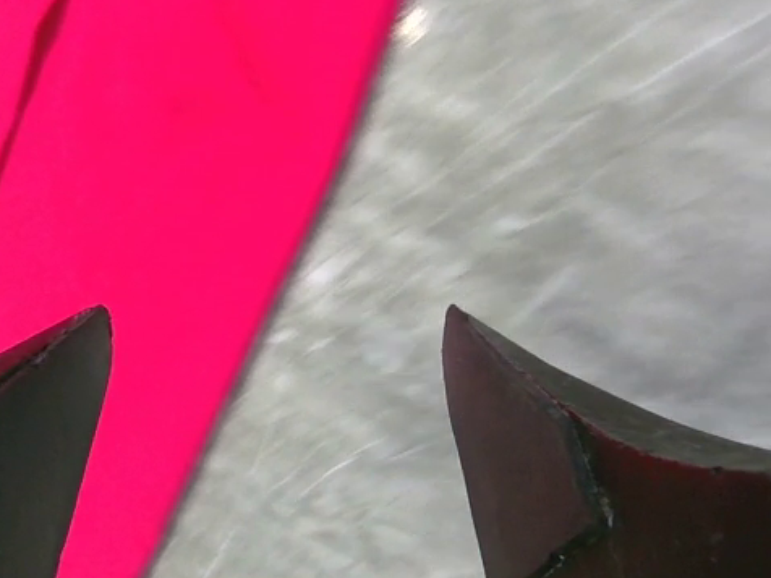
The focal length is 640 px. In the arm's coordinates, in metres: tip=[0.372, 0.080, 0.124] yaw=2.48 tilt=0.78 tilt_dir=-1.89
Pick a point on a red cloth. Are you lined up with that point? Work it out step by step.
Red cloth: pixel (109, 63)
Spot straight below the gripper: (374, 252)
Offset right in the picture ≈ -0.116 m
Offset up in the picture ≈ 0.077 m
Picture right, in the arm's axes = (cos(yaw), sin(yaw)) = (cos(2.48), sin(2.48)) = (-0.789, 0.614)
Picture up, in the arm's axes = (-sin(yaw), cos(yaw)) = (-0.614, -0.789)
Move = offset right × picture right + offset up × picture up = -0.116 × (-0.789, 0.614) + 0.077 × (-0.614, -0.789) = (0.044, -0.132) m
Target = tip + move = (0.372, 0.080) + (0.044, -0.132) = (0.416, -0.052) m
Length of the move = √(0.044² + (-0.132)²) = 0.139 m
Lined up (within 0.02 m)? 0.139 ≥ 0.02, so no
